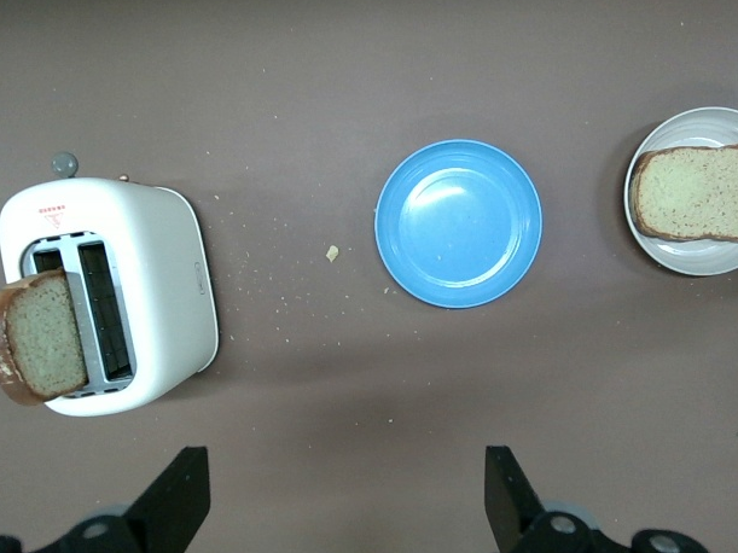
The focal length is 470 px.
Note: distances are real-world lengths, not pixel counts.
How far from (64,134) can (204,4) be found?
23.3 cm

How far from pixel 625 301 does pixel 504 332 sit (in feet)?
0.518

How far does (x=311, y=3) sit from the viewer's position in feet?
1.834

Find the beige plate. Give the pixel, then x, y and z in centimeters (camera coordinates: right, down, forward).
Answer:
[701, 261], at (40.9, -1.9, 56.4)

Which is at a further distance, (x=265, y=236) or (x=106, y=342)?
(x=265, y=236)

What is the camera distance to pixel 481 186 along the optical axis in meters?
0.563

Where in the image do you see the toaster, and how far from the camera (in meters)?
(144, 286), 0.433 meters

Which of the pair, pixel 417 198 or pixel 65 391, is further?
pixel 417 198

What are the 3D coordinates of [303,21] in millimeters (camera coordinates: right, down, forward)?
(-78, -306, 561)

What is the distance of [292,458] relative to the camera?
60.6 centimetres

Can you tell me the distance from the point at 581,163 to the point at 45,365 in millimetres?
602

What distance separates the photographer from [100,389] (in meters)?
0.440

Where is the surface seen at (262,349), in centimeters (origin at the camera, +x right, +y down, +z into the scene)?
(-13.4, 9.3, 59.5)

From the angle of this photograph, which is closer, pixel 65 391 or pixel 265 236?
pixel 65 391

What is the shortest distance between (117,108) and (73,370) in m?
0.327

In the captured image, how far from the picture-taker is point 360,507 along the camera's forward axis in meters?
0.610

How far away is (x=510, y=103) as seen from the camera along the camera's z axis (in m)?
0.565

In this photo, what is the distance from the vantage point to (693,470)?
597 mm

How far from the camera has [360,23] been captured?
0.560 m

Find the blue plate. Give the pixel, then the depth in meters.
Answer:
[460,223], 0.569 meters
